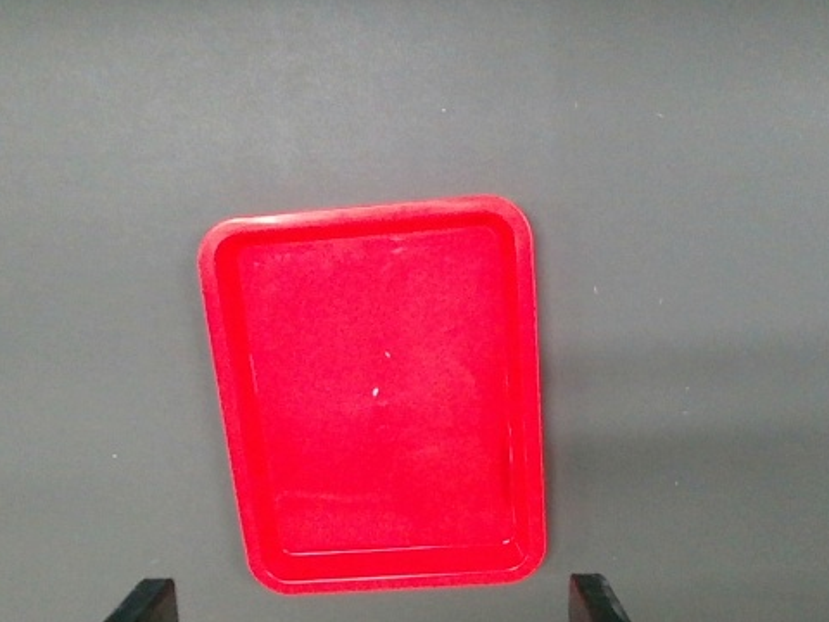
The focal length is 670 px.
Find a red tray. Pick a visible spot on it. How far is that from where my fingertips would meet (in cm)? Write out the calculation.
Where the fingertips would meet: pixel (376, 620), depth ~ 16.4 cm
Red tray: pixel (372, 329), depth ~ 56.7 cm
Ahead = object depth - fingertip depth = 56.7 - 16.4 = 40.3 cm
Right of the fingertips ~ -2.8 cm
Down from the fingertips ~ -9.4 cm
Total distance = sqrt(ahead**2 + right**2 + down**2) = sqrt(40.3**2 + (-2.8)**2 + (-9.4)**2) = 41.5 cm
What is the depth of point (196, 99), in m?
0.529
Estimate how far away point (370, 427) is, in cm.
58.8
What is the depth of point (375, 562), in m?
0.613
